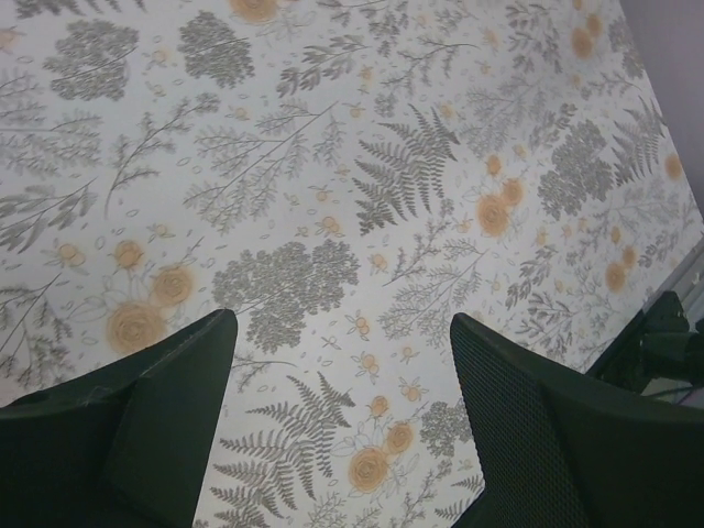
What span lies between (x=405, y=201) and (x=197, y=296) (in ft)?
0.70

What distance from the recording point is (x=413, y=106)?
0.43 metres

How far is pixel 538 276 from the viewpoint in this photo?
19.55 inches

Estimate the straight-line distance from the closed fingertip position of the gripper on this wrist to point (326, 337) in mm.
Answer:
236

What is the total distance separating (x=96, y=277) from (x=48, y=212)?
0.05 m

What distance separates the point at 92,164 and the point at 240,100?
12.5 centimetres

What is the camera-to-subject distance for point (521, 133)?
494 millimetres

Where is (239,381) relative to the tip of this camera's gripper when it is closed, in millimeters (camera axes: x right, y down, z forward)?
(-83, 73, 199)

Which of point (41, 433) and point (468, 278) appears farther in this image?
point (468, 278)

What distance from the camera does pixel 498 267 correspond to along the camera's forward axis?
18.54 inches

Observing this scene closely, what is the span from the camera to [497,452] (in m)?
0.10

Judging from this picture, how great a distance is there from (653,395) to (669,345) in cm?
9.0

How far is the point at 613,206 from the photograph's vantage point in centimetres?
56.1

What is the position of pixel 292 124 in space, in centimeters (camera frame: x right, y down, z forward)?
(-4.5, -12.5, 37.6)

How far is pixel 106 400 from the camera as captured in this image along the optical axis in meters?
0.07

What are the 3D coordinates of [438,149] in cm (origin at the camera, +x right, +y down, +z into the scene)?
(9.8, -12.2, 44.3)

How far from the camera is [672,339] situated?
53.6 centimetres

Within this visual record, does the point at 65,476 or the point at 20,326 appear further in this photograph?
the point at 20,326

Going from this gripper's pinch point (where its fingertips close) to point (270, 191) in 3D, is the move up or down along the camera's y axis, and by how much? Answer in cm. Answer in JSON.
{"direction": "up", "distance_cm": 8.2}

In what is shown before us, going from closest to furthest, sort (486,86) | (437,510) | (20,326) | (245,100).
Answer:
(20,326), (245,100), (437,510), (486,86)

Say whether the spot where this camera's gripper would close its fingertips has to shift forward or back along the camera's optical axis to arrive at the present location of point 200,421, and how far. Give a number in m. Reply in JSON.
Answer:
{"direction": "back", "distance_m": 0.034}

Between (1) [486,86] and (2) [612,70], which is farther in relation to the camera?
(2) [612,70]

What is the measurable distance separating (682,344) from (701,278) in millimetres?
191

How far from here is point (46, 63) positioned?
30.0 centimetres

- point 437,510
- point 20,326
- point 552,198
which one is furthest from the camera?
point 552,198

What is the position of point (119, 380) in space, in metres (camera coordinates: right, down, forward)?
(-0.044, 0.022, 0.085)

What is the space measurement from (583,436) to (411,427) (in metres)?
0.37
